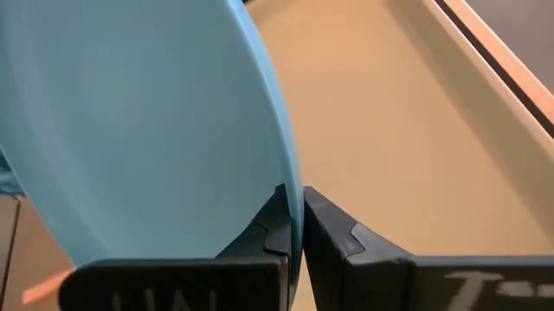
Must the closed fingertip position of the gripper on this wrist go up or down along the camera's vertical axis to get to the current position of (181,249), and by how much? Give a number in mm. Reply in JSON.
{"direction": "down", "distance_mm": 31}

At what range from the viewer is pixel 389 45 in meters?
0.32

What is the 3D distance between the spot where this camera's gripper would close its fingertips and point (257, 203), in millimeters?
21

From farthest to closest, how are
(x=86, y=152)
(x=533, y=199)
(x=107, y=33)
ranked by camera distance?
(x=533, y=199) → (x=86, y=152) → (x=107, y=33)

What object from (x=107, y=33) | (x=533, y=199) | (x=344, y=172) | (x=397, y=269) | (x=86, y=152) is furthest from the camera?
(x=344, y=172)

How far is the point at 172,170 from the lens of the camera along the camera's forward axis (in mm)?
139

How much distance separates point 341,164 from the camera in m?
0.29

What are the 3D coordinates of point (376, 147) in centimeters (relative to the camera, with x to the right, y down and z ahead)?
(10.2, -0.9, 28.6)

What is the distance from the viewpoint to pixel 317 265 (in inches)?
3.21

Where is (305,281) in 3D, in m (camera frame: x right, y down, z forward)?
(0.029, 0.121, 0.273)

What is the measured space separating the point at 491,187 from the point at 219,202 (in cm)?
23.1

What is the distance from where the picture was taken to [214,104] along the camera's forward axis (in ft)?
0.36

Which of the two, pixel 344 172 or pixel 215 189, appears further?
pixel 344 172

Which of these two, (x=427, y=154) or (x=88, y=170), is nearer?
(x=88, y=170)

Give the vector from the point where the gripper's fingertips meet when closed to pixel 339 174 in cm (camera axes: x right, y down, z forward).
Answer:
(5.6, 0.1, 18.3)

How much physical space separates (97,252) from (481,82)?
324mm

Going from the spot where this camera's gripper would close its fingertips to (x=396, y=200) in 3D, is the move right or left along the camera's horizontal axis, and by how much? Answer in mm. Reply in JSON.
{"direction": "right", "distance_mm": 102}

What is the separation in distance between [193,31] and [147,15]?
0.078ft

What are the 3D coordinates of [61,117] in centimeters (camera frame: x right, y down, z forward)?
(-12.0, -2.2, 15.7)

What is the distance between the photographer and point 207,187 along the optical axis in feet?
0.43

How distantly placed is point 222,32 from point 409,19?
0.961 feet

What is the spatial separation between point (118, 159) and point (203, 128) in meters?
0.07

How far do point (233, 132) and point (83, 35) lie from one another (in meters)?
0.09

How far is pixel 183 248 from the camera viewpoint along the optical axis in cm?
14.9

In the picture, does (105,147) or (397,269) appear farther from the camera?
(105,147)

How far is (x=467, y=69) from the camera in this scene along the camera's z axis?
257mm

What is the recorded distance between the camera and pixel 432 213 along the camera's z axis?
246mm
